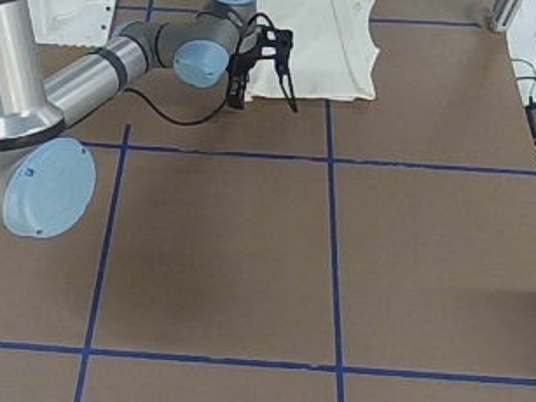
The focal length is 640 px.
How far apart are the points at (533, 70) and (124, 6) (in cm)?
95.3
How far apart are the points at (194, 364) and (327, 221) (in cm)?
35.1
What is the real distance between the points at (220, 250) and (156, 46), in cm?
36.4
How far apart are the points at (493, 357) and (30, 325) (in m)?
0.738
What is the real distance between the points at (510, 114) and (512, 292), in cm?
39.9
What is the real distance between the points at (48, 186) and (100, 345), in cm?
41.8
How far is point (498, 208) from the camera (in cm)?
117.0
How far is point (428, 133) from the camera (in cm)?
127.0
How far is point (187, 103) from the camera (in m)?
1.310
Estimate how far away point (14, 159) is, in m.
0.689
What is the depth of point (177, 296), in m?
1.071
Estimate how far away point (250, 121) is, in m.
1.289
